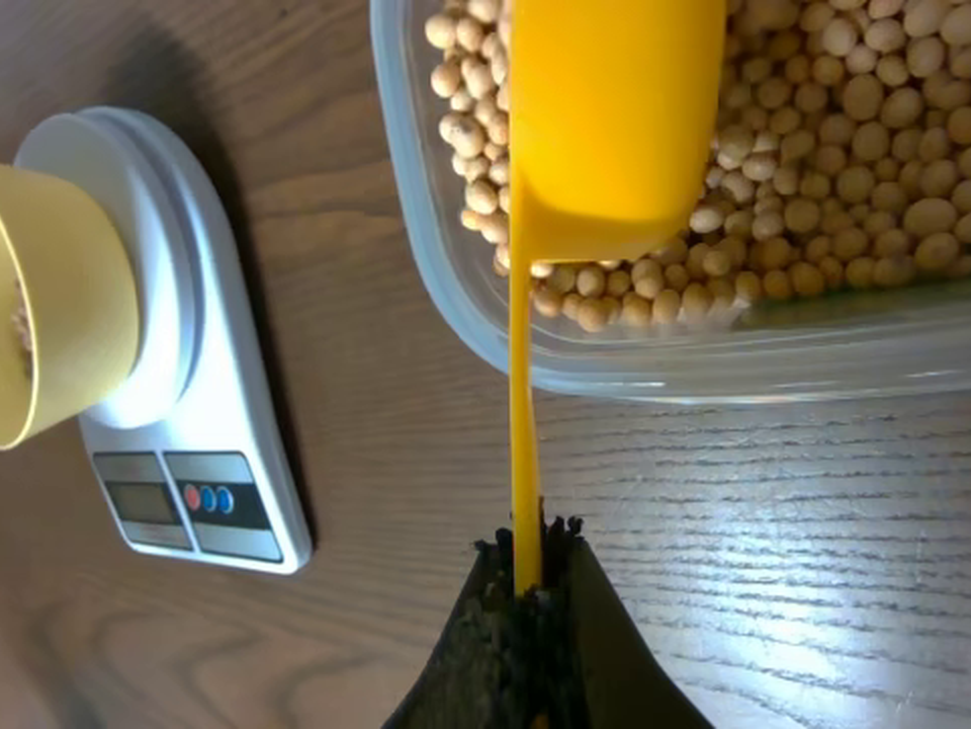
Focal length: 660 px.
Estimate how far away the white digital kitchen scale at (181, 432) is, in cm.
30.2
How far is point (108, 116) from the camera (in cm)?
27.9
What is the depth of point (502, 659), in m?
0.068
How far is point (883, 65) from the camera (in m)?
0.124
